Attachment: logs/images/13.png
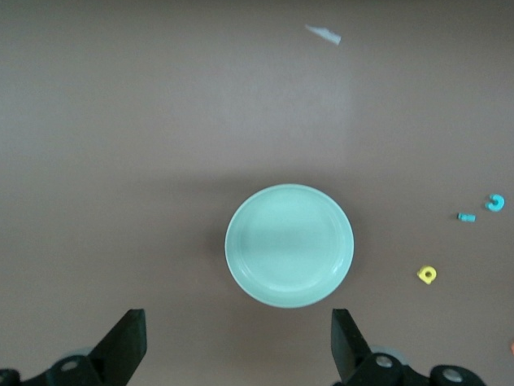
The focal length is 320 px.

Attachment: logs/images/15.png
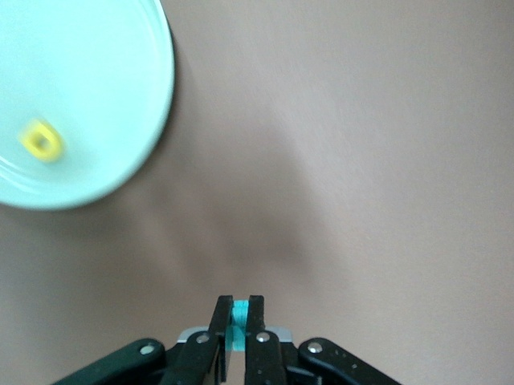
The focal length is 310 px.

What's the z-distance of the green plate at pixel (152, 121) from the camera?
roughly 21.0 centimeters
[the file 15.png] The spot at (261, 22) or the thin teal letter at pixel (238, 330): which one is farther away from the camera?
the spot at (261, 22)
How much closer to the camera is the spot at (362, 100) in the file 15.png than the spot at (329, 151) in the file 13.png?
25.9 centimeters
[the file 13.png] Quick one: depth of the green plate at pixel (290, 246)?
roughly 50.4 centimeters
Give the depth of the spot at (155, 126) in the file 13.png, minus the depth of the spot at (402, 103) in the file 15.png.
26.2 centimeters
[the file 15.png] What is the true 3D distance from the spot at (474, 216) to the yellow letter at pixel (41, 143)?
roughly 32.7 centimeters
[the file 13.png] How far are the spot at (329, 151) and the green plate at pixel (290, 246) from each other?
roughly 16.2 centimeters
